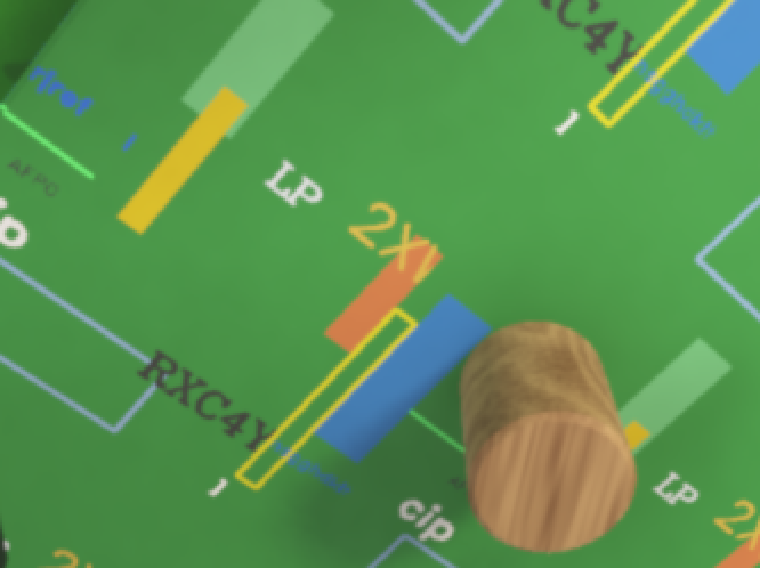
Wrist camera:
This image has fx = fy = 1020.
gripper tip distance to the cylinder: 2.2 cm.
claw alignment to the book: Left: 0.7 cm, up: 2.8 cm.
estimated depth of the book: 14.6 cm.
